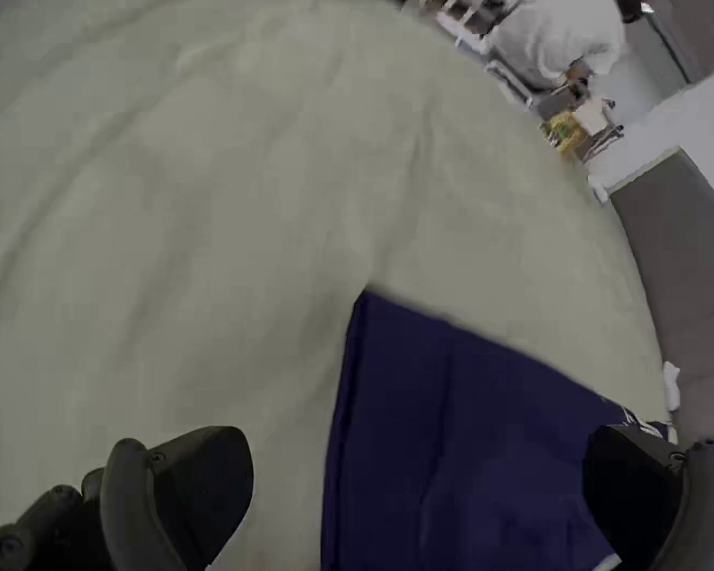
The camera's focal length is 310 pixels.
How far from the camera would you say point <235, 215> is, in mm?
173 mm
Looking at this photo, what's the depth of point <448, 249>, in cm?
24.5 cm
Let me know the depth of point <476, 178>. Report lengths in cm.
32.2 cm
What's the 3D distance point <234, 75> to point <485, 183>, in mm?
291 mm
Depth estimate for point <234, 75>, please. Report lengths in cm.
21.9 cm
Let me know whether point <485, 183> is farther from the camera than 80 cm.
no
